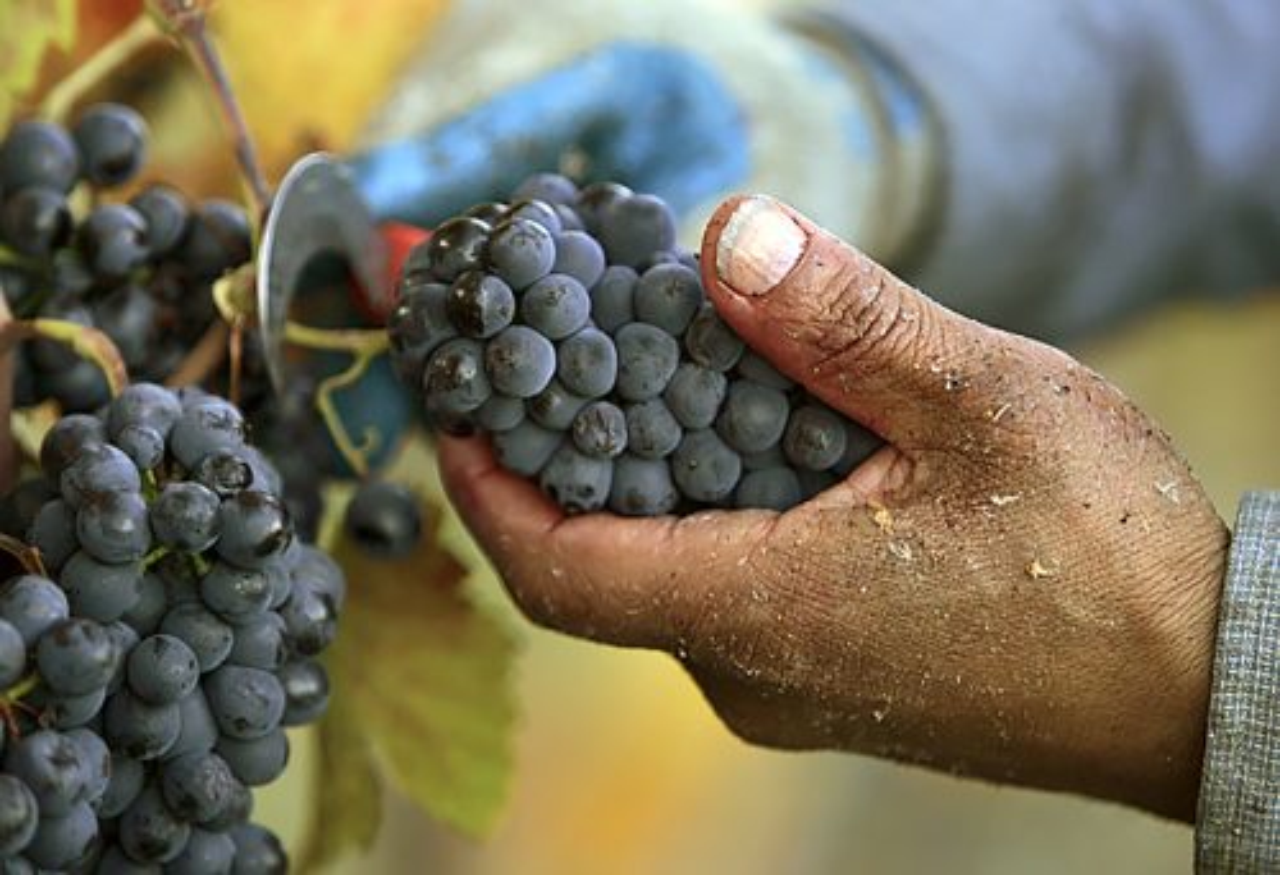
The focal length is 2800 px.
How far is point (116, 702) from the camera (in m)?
0.513
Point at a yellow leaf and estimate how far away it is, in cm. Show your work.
Pixel: (428, 681)
Endpoints: (390, 561), (477, 835)
Size in the image = √((477 - 390)² + (835 - 561)²) = 287 px
True size ≈ 6.7 cm
Depth = focal length · true size / size in the image = 2800 · 6.7 / 287 = 65.4 cm
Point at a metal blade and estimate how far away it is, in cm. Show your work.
Pixel: (305, 236)
Endpoints: (272, 385), (341, 165)
Size in the image = √((341 - 272)² + (385 - 165)²) = 231 px
True size ≈ 5.0 cm
Depth = focal length · true size / size in the image = 2800 · 5.0 / 231 = 60.6 cm
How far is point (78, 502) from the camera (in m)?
0.508
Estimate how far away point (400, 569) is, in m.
0.650
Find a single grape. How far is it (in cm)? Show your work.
Pixel: (78, 656)
Endpoints: (37, 663), (119, 651)
Size in the image = √((119 - 37)² + (663 - 651)²) = 83 px
True size ≈ 1.5 cm
Depth = focal length · true size / size in the image = 2800 · 1.5 / 83 = 50.6 cm
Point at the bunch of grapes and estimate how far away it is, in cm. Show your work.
Pixel: (605, 359)
Endpoints: (416, 252), (830, 482)
Size in the image = √((830 - 416)² + (482 - 252)²) = 474 px
True size ≈ 9.2 cm
Depth = focal length · true size / size in the image = 2800 · 9.2 / 474 = 54.3 cm
